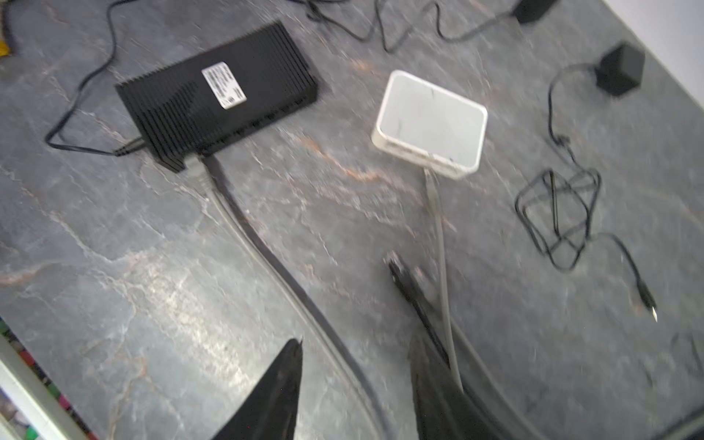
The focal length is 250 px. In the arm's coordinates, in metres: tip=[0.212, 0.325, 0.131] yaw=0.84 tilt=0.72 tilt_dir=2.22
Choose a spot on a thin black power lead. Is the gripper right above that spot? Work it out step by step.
Thin black power lead: at (133, 145)
Going straight down, the gripper lands at: (330, 309)
Offset right in the picture ≈ -0.167 m
Offset up in the picture ≈ 0.126 m
Picture right, in the arm's axes = (cos(yaw), sin(yaw)) = (cos(0.84), sin(0.84)) = (0.667, 0.745)
Picture up, in the arm's axes = (-sin(yaw), cos(yaw)) = (-0.745, 0.667)
Move = offset right · picture right + offset up · picture up = -0.167 · (0.667, 0.745) + 0.126 · (-0.745, 0.667) = (-0.205, -0.040) m
New position = tip + move = (0.212, 0.325) + (-0.205, -0.040) = (0.007, 0.285) m
Length of the move = √((-0.205)² + (-0.040)²) = 0.209 m
Lined up (within 0.02 m)? 0.209 ≥ 0.02, so no
